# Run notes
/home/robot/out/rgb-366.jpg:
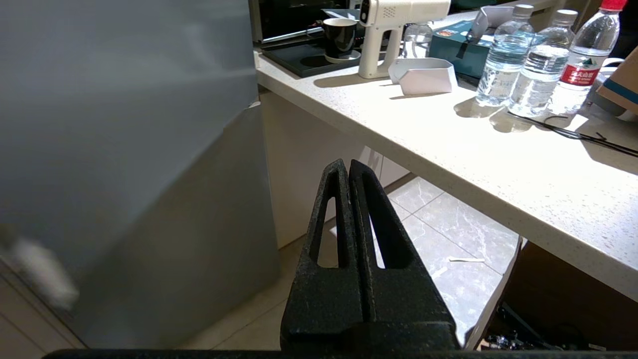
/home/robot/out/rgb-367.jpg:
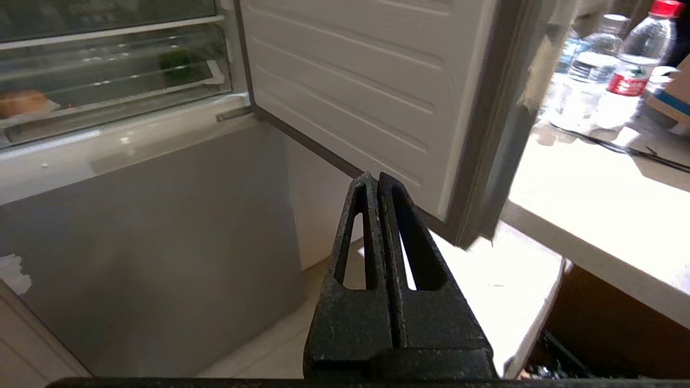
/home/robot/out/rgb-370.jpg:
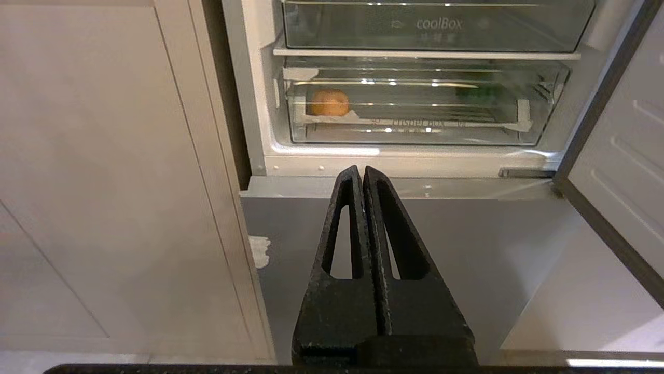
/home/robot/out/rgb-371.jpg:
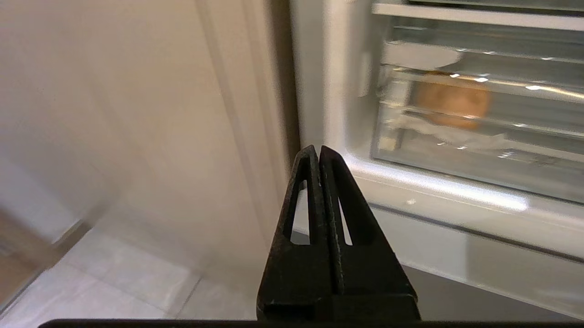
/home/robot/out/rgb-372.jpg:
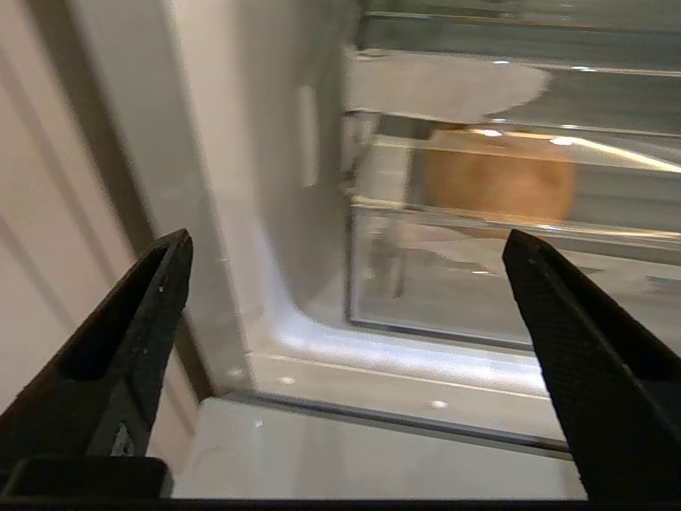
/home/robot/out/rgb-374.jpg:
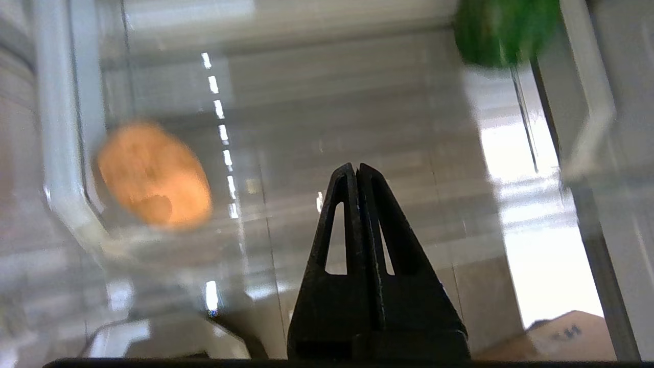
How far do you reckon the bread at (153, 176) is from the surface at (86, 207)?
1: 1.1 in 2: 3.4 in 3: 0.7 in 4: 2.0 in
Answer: 4
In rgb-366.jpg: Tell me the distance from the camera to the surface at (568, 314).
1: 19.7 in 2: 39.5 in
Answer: 2
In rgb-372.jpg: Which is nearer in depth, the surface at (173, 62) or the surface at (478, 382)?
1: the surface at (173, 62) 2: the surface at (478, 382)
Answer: 1
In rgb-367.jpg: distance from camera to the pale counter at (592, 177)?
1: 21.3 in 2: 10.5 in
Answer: 1
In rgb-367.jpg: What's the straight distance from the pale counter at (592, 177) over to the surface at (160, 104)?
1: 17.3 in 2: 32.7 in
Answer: 2
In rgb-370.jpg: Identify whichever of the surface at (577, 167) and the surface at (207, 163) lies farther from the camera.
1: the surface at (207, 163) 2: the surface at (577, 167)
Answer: 1
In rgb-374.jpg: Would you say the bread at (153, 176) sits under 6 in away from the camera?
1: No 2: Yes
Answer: 1
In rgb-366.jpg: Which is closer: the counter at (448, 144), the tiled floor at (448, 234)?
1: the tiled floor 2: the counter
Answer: 2
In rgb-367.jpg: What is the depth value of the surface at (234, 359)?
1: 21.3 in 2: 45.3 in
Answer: 2
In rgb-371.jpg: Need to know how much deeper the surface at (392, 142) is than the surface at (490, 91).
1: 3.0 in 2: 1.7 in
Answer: 1
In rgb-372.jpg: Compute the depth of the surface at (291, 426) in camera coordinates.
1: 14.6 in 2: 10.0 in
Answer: 2
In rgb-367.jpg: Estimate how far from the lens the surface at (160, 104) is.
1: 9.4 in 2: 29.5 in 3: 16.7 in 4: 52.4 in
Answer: 2
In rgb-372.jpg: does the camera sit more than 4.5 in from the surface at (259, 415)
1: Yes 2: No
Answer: 1
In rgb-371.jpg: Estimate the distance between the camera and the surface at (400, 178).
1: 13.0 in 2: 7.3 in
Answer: 1
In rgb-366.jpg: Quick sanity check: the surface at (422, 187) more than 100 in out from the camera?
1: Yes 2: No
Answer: 2
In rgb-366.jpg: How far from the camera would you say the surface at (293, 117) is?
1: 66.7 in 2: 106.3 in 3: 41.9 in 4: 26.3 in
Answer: 3
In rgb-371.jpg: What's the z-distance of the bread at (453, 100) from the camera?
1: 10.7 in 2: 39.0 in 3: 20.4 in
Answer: 1
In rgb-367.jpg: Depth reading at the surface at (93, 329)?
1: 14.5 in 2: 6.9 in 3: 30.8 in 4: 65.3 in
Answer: 3
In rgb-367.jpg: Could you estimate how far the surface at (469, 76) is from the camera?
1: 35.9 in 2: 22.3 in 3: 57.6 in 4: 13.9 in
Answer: 4
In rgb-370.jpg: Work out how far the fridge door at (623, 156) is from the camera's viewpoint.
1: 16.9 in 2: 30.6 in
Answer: 1
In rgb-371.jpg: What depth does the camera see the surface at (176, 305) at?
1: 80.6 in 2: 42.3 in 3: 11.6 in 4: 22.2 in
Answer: 2
